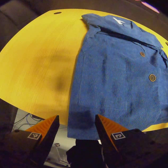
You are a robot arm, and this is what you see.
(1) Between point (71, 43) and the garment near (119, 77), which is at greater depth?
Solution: Point (71, 43) is further away.
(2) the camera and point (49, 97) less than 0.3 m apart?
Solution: yes
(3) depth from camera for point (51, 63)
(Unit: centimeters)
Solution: Depth: 22.2 cm.
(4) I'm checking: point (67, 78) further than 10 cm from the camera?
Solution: yes
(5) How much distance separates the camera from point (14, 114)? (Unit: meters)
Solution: The camera is 0.778 m from point (14, 114).
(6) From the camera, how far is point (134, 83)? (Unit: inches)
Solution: Approximately 7.5 in.
